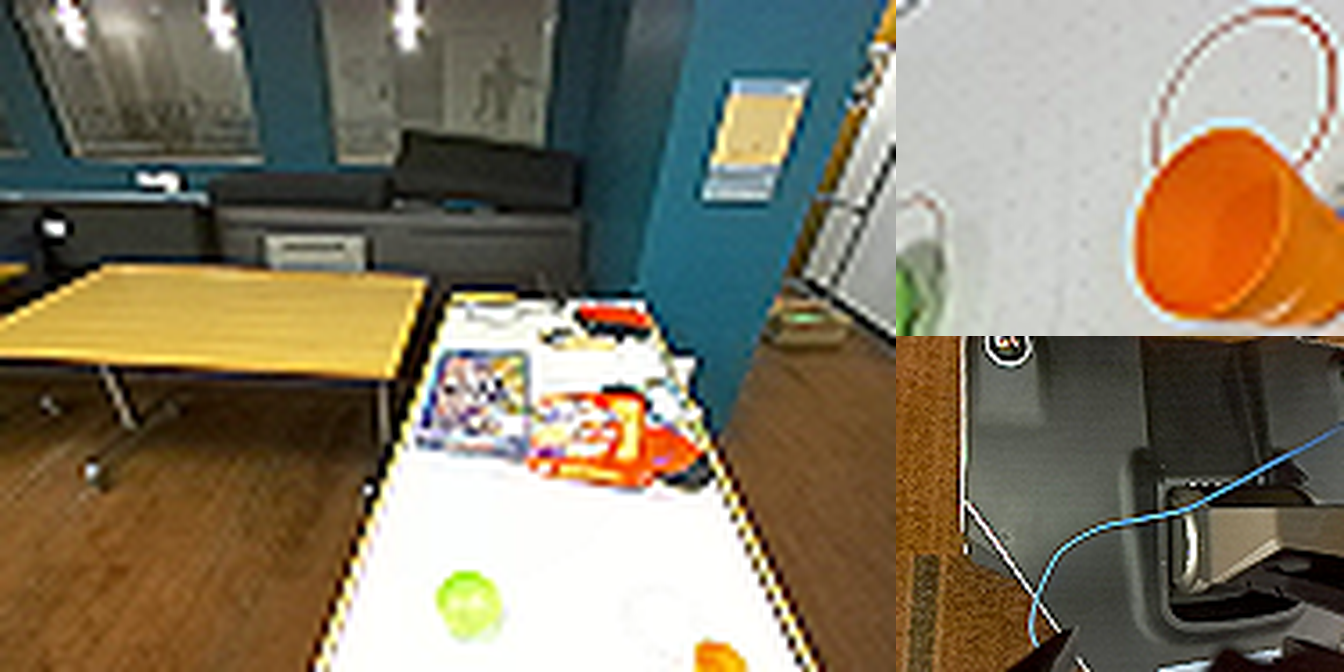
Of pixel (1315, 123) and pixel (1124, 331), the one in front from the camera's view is pixel (1315, 123).
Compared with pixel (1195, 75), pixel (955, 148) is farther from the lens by 0.193 meters.
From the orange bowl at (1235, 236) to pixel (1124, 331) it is 0.119 meters.
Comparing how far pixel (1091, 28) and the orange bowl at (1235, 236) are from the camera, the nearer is the orange bowl at (1235, 236).
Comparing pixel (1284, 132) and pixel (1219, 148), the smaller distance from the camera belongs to pixel (1219, 148).
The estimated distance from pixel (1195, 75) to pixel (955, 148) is 0.263 meters.
